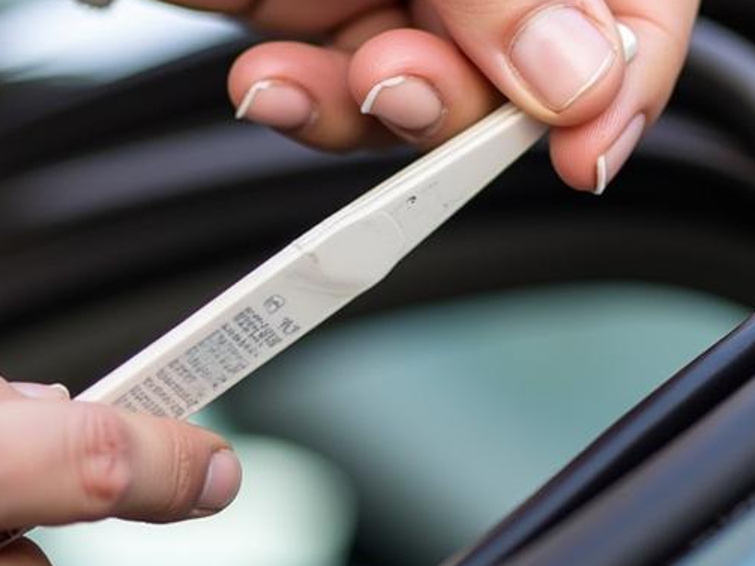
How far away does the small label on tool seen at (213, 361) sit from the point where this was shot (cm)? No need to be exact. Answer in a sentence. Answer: Measured from the camera, the small label on tool seen at (213, 361) is 45 centimeters away.
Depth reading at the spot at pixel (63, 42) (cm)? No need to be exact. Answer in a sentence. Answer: The range from the camera to the spot at pixel (63, 42) is 64 centimeters.
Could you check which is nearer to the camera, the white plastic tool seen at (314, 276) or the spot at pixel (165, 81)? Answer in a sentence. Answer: In the depth comparison of the white plastic tool seen at (314, 276) and the spot at pixel (165, 81), the closer one is the white plastic tool seen at (314, 276).
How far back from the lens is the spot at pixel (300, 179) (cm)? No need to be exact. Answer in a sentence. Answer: The camera sees the spot at pixel (300, 179) at a depth of 61 centimeters.
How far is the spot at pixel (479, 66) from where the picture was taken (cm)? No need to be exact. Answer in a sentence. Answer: The spot at pixel (479, 66) is at a depth of 48 centimeters.
